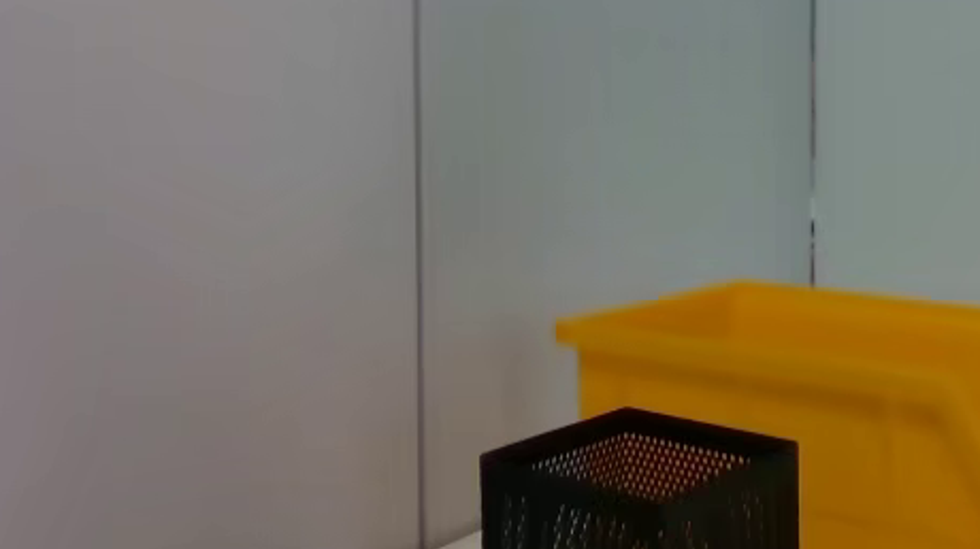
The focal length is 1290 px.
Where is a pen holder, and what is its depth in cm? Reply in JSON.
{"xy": [640, 537], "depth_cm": 36.2}
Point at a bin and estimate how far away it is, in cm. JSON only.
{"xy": [915, 473], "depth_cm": 46.0}
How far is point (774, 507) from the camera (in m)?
0.40
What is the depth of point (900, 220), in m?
0.93
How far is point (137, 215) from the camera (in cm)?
50.2
